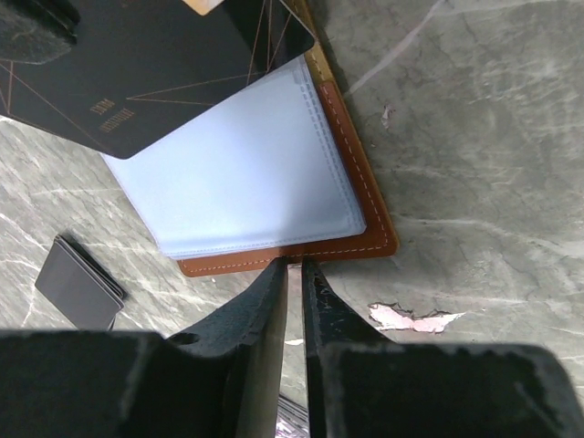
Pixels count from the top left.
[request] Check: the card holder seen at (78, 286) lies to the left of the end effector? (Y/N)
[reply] Y
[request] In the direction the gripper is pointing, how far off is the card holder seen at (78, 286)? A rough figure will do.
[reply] approx. 4 cm
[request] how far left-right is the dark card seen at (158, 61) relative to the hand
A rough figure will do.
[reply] 3 cm left
